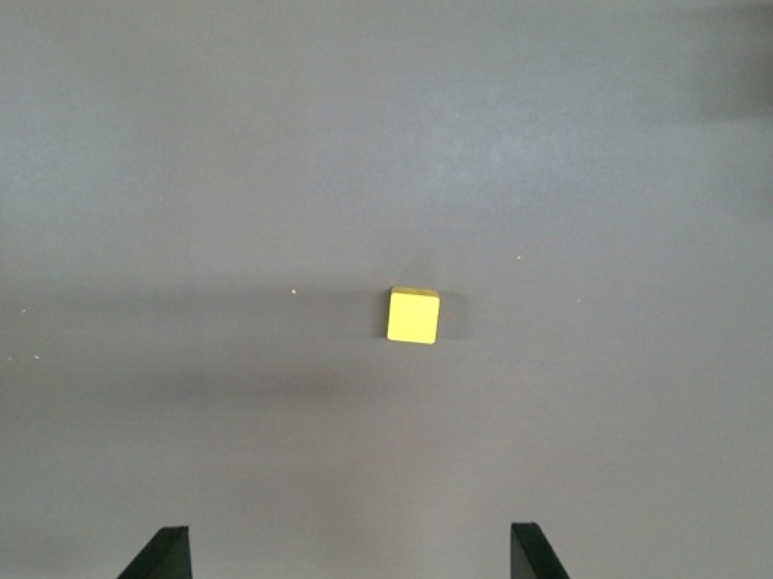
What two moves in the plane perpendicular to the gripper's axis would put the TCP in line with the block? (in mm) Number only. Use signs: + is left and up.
[-42, +44]
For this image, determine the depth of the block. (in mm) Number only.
554
